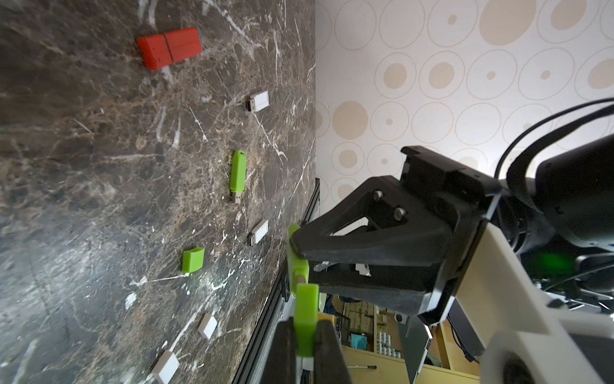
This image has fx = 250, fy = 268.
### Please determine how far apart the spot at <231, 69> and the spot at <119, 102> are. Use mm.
138 millimeters

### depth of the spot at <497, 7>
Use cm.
56.5 centimeters

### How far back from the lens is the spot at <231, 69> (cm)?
25.7 centimeters

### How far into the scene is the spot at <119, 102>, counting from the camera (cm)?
14.3 centimeters

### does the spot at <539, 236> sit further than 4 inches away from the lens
Yes

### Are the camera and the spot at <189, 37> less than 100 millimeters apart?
No

